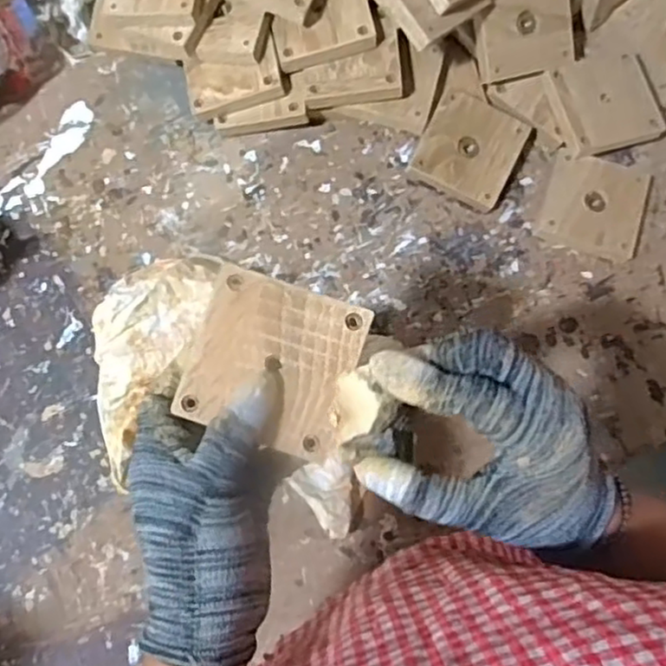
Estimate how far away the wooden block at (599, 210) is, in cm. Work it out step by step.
Opposite edges: (543, 194), (643, 223)
Actual size ≈ 9.1 cm
Apparent size = sqrt((643 - 543)^2 + (223 - 194)^2) = 104 px
Focal length ≈ 680 px
Distance = focal length * actual size / apparent size = 680 * 9.1 / 104 = 59.5 cm
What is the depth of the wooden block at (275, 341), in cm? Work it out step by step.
Opposite edges: (176, 389), (337, 443)
Actual size ≈ 8.7 cm
Apparent size = sqrt((337 - 176)^2 + (443 - 389)^2) = 170 px
Distance = focal length * actual size / apparent size = 680 * 8.7 / 170 = 34.8 cm
